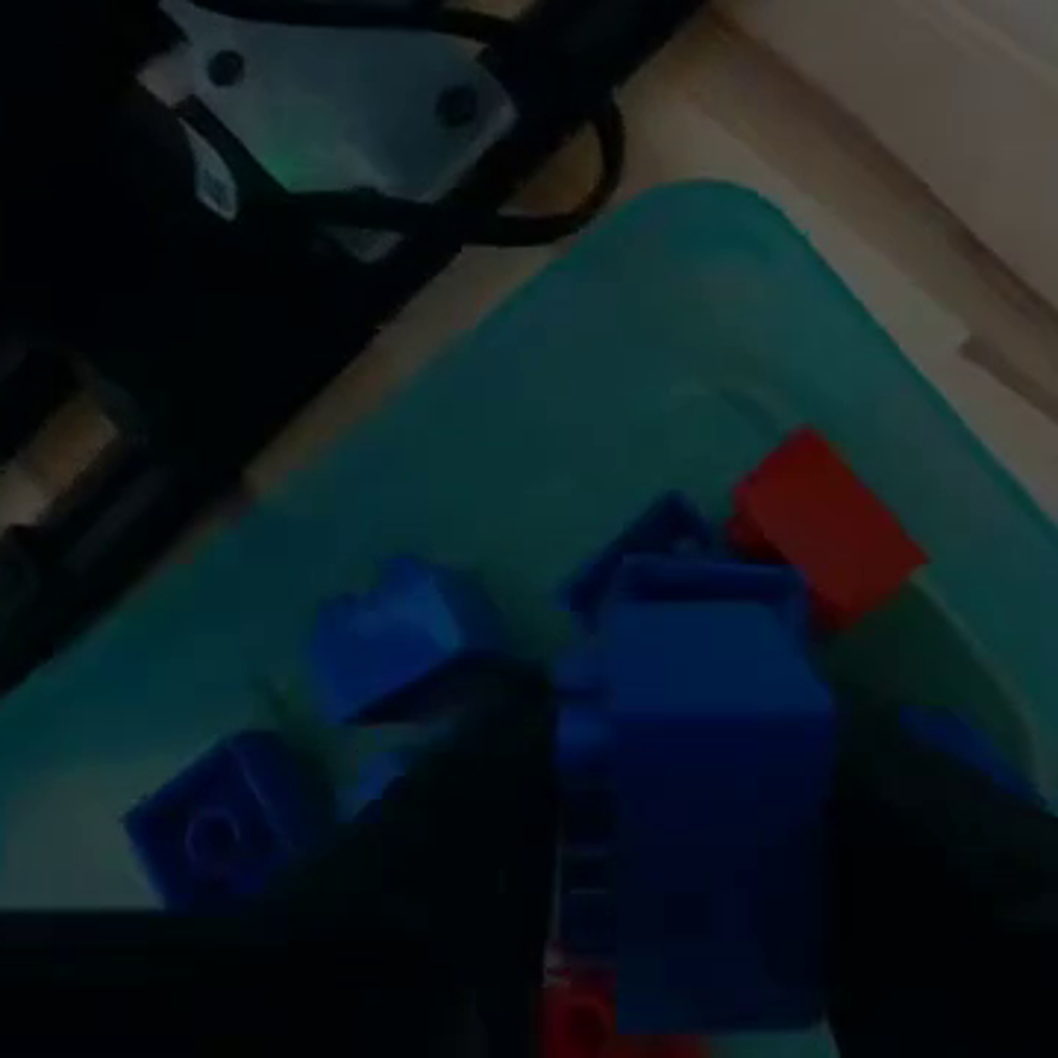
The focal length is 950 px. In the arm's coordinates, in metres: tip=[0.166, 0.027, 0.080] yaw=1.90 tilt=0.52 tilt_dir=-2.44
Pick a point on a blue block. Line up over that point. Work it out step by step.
Blue block: at (703, 721)
Going straight down, the gripper lands at: (664, 702)
Offset right in the image ≈ 0.006 m
Offset up in the image ≈ 0.000 m
Image right, in the arm's axes = (cos(yaw), sin(yaw)) = (cos(1.90), sin(1.90)) = (-0.323, 0.946)
Image up, in the arm's axes = (-sin(yaw), cos(yaw)) = (-0.946, -0.323)
Move = offset right · image right + offset up · image up = 0.006 · (-0.323, 0.946) + 0.000 · (-0.946, -0.323) = (-0.002, 0.006) m
Goal = tip + move = (0.166, 0.027) + (-0.002, 0.006) = (0.164, 0.033) m
Distance to move = √((-0.002)² + 0.006²) = 0.006 m
Lined up before the move (within 0.02 m)? 0.006 < 0.02, so yes
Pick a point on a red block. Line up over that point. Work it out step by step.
Red block: at (827, 527)
Going straight down, the gripper lands at: (664, 702)
Offset right in the image ≈ 0.021 m
Offset up in the image ≈ 0.029 m
Image right, in the arm's axes = (cos(yaw), sin(yaw)) = (cos(1.90), sin(1.90)) = (-0.323, 0.946)
Image up, in the arm's axes = (-sin(yaw), cos(yaw)) = (-0.946, -0.323)
Move = offset right · image right + offset up · image up = 0.021 · (-0.323, 0.946) + 0.029 · (-0.946, -0.323) = (-0.034, 0.010) m
Goal = tip + move = (0.166, 0.027) + (-0.034, 0.010) = (0.132, 0.037) m
Distance to move = √((-0.034)² + 0.010²) = 0.035 m
Lined up before the move (within 0.02 m)? 0.035 ≥ 0.02, so no
